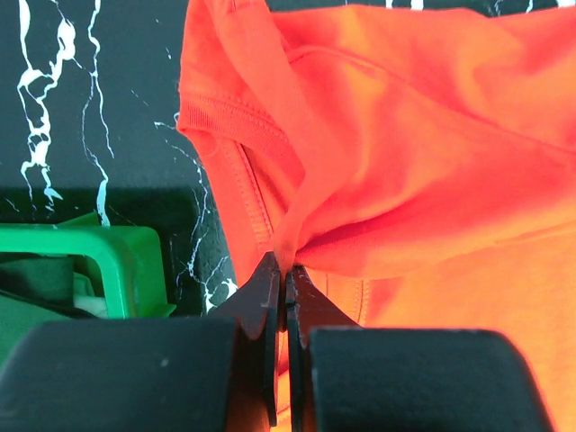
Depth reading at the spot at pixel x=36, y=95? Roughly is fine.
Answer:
8 in.
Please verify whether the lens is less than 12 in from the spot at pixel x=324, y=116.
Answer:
Yes.
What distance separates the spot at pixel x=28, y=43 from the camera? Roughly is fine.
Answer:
8 in.
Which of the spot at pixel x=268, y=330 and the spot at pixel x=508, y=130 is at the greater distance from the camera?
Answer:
The spot at pixel x=508, y=130.
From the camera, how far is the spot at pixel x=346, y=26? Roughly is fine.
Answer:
7 in.
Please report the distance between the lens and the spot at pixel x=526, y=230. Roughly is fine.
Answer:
7 in.
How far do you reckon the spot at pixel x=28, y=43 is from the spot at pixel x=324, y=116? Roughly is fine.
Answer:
7 in.
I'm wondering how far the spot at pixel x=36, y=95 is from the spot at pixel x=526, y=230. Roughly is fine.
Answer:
11 in.
